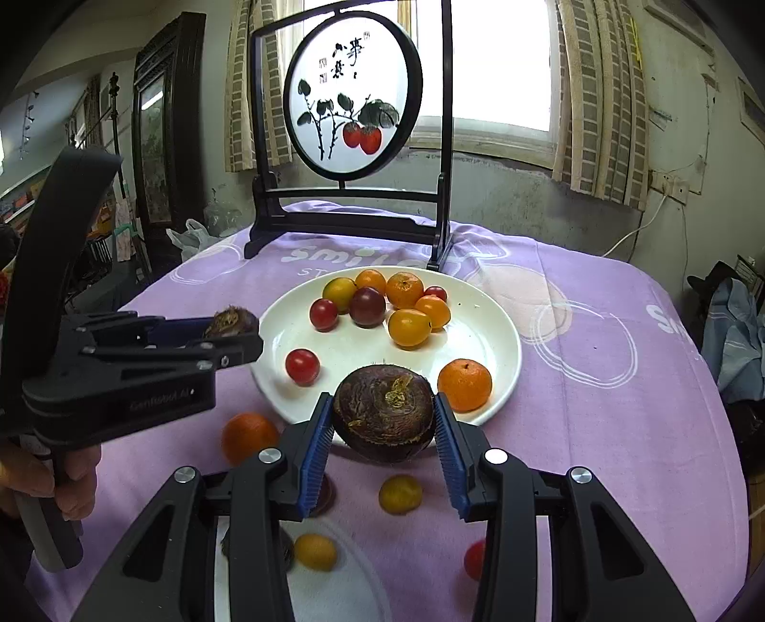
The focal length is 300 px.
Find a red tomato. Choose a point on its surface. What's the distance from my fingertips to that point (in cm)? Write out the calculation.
Where the fingertips would meet: pixel (386, 407), depth ~ 12.9 cm
Red tomato: pixel (301, 363), depth ~ 23.7 cm
Ahead = object depth - fingertip depth = 23.7 - 12.9 = 10.8 cm
Right of the fingertips ~ -7.0 cm
Down from the fingertips ~ -0.5 cm
Distance = sqrt(ahead**2 + right**2 + down**2) = sqrt(10.8**2 + (-7.0)**2 + (-0.5)**2) = 12.9 cm
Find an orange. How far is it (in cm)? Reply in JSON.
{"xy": [248, 433], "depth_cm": 17.5}
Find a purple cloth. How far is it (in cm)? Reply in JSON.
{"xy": [615, 394], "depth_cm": 22.3}
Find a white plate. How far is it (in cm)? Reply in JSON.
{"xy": [482, 333], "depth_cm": 30.0}
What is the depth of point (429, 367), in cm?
27.0
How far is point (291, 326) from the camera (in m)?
0.311
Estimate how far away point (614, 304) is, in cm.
33.2
